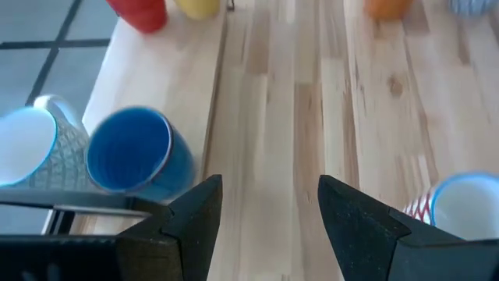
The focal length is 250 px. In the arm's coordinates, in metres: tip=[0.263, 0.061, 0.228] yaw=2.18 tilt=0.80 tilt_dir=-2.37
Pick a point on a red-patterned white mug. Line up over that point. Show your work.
Red-patterned white mug: at (458, 207)
Where the gripper would land: (290, 236)
Gap right in the picture ~ 0.183 m
Gap up in the picture ~ 0.023 m
Picture right, in the arm's axes = (cos(yaw), sin(yaw)) = (cos(2.18), sin(2.18)) = (-0.572, 0.820)
Picture up, in the arm's axes = (-sin(yaw), cos(yaw)) = (-0.820, -0.572)
Move = gap right * picture right + gap up * picture up = 0.183 * (-0.572, 0.820) + 0.023 * (-0.820, -0.572) = (-0.124, 0.137) m
Target = tip + move = (0.263, 0.061) + (-0.124, 0.137) = (0.139, 0.198) m
Length of the move = sqrt((-0.124)**2 + 0.137**2) = 0.185 m
Lined up before the move (within 0.02 m)? 0.185 >= 0.02, so no
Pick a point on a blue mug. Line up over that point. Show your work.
Blue mug: at (137, 155)
Where the gripper would land: (290, 236)
Gap right in the picture ~ -0.164 m
Gap up in the picture ~ 0.081 m
Picture right, in the arm's axes = (cos(yaw), sin(yaw)) = (cos(2.18), sin(2.18)) = (-0.572, 0.820)
Picture up, in the arm's axes = (-sin(yaw), cos(yaw)) = (-0.820, -0.572)
Move = gap right * picture right + gap up * picture up = -0.164 * (-0.572, 0.820) + 0.081 * (-0.820, -0.572) = (0.027, -0.181) m
Target = tip + move = (0.263, 0.061) + (0.027, -0.181) = (0.290, -0.120) m
Length of the move = sqrt(0.027**2 + (-0.181)**2) = 0.183 m
Lined up before the move (within 0.02 m)? 0.183 >= 0.02, so no
